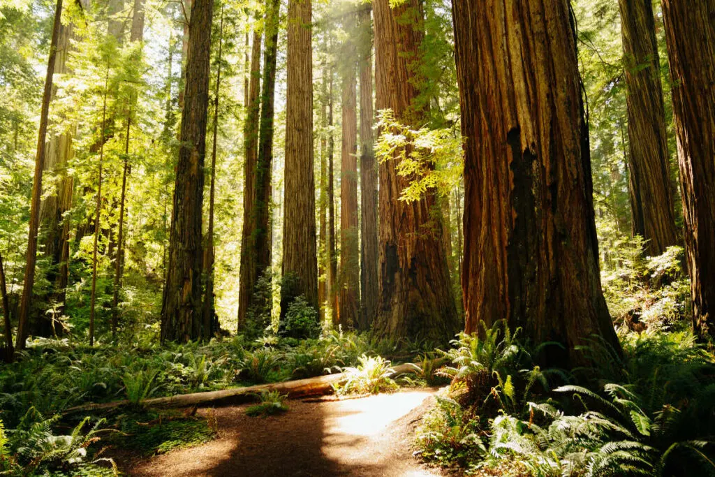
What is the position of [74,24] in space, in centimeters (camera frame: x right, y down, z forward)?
(-995, -751, 1362)

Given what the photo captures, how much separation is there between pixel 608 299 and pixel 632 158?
12.5 ft

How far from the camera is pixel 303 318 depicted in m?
9.15

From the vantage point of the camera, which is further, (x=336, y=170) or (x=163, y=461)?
(x=336, y=170)

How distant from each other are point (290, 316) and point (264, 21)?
6.19 metres

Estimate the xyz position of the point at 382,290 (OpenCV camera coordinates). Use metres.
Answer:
(0.53, 1.12, 8.26)

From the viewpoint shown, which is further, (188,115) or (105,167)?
(105,167)

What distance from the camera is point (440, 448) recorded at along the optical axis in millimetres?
3070

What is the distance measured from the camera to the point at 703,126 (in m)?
4.68

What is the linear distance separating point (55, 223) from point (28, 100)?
10185mm

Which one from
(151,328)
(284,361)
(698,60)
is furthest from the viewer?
(151,328)

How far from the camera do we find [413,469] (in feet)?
9.45

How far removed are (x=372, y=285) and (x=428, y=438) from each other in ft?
34.6

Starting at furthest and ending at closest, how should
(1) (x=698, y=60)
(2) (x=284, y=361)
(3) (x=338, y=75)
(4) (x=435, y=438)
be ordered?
(3) (x=338, y=75)
(2) (x=284, y=361)
(1) (x=698, y=60)
(4) (x=435, y=438)

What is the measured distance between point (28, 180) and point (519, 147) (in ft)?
43.0

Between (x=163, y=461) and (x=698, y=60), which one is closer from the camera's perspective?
(x=163, y=461)

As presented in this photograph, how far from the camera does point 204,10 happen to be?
380 inches

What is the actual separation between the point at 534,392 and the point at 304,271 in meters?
7.32

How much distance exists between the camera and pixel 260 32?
655cm

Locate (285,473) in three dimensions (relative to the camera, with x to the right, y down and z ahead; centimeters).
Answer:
(-53, 175, 289)

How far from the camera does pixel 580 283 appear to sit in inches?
137

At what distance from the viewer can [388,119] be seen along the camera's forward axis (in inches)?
209

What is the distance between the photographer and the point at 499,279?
3.82 metres
